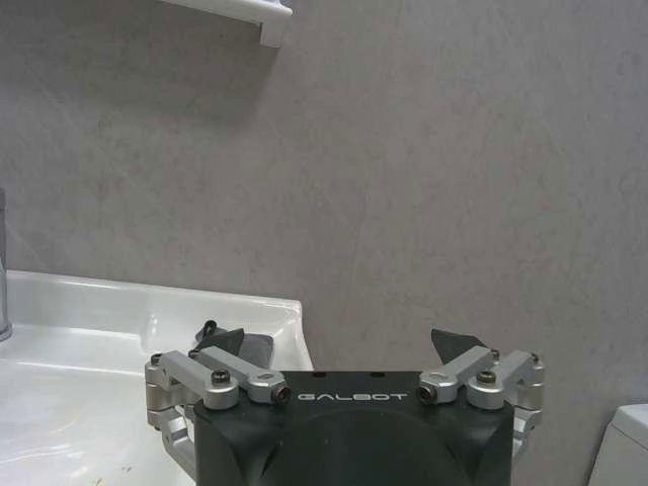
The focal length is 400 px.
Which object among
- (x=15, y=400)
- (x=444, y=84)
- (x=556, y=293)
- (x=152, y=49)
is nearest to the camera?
(x=15, y=400)

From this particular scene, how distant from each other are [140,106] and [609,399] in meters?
0.989

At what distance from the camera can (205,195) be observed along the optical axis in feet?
1.819

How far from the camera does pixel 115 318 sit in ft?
1.758

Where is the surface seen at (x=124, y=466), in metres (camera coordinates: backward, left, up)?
(-0.385, 0.196, -0.221)

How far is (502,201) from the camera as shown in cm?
64.3

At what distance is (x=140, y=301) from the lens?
542 mm

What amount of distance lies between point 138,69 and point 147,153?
108 mm

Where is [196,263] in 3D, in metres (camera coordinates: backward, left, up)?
(-0.572, 0.180, -0.026)

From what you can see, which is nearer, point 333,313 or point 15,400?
point 15,400

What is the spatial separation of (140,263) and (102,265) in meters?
0.051

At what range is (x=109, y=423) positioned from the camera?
42.0 centimetres

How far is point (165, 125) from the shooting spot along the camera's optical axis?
1.720ft

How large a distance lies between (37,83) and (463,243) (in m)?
0.648

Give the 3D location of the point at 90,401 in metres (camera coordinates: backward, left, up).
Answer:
(-0.435, 0.259, -0.176)

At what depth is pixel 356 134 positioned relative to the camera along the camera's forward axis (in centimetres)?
57.6

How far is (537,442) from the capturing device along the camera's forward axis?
0.771 m

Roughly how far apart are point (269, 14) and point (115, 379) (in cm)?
45.6

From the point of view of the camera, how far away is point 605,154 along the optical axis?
65.9 centimetres

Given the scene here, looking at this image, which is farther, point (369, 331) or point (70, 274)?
point (369, 331)

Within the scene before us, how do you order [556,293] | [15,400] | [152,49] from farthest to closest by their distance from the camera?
[556,293], [152,49], [15,400]

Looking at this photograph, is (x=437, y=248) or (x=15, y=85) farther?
(x=437, y=248)

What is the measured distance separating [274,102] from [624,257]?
68.3 centimetres
